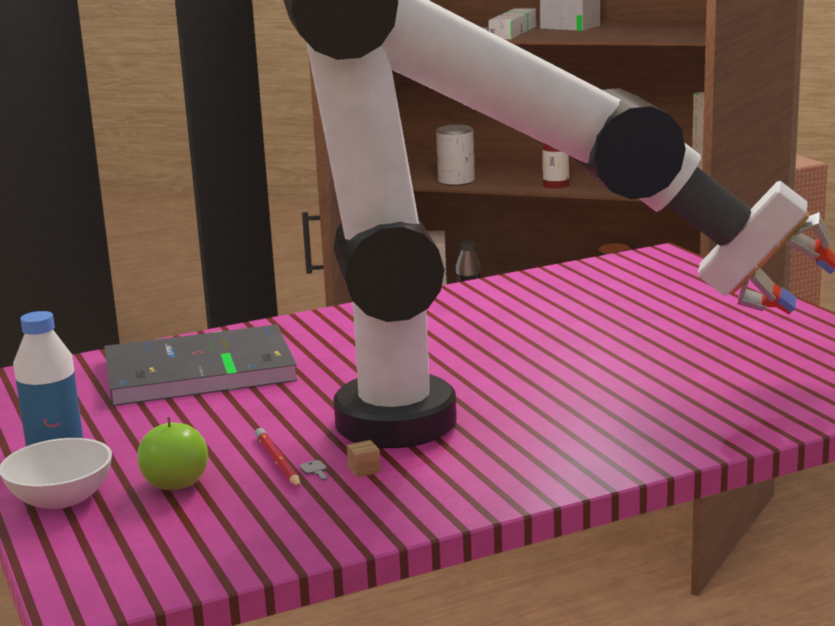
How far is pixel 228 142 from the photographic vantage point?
2.710 meters

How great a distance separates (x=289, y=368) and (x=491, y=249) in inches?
61.82

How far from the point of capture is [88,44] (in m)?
5.120

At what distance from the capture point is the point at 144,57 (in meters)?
5.060

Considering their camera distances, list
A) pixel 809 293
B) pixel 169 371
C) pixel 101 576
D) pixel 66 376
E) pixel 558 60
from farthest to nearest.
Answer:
pixel 809 293
pixel 558 60
pixel 169 371
pixel 66 376
pixel 101 576

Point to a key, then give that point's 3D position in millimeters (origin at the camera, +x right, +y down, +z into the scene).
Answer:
(314, 469), at (-98, 148, 1308)

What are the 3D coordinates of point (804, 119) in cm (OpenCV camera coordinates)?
(122.1, -61.1, 435.2)

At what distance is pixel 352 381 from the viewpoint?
142.4cm

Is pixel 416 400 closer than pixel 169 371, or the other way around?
pixel 416 400

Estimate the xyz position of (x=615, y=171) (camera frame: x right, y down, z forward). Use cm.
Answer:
(19.7, -14.1, 137.2)

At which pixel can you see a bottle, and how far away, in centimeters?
(46, 382), 131.6 centimeters

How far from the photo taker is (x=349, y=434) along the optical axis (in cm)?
136.3

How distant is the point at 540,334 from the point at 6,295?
1973mm

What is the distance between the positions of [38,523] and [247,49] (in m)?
1.599

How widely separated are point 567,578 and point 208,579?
1.419m

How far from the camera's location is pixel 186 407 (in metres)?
1.470

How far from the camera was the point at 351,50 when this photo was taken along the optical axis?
1.224 m

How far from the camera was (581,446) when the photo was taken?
1337 mm

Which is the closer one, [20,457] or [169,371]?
[20,457]
